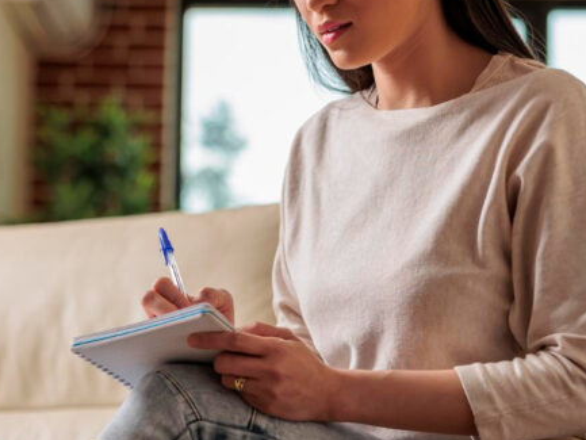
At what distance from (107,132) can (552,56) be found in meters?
1.91

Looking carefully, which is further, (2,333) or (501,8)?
(2,333)

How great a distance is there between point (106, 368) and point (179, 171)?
16.1 feet

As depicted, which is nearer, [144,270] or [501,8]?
[501,8]

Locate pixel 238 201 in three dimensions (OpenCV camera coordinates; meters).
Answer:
(-0.23, -0.08, 6.25)

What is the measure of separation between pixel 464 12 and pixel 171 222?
87cm

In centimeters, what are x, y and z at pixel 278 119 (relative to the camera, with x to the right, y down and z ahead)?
(-6, -43, 628)

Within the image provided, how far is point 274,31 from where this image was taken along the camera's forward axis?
6.32 metres

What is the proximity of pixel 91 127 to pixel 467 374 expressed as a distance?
193 inches

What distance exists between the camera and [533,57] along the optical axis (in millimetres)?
1655

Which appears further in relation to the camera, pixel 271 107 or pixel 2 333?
pixel 271 107

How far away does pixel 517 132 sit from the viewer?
147 cm

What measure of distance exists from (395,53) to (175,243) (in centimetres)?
77

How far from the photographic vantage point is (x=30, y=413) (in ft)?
7.65

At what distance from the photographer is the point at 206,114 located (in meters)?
6.26

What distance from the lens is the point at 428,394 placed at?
1.34 metres

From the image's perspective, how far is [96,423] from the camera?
2243 millimetres

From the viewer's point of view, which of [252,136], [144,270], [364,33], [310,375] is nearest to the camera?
[310,375]

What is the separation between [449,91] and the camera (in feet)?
5.32

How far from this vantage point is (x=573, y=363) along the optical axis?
135 cm

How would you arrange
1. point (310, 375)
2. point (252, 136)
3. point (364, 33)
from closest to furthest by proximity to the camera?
point (310, 375) < point (364, 33) < point (252, 136)

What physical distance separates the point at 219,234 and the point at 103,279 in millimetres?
233

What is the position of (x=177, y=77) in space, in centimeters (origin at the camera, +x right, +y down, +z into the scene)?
(-49, -61, 627)
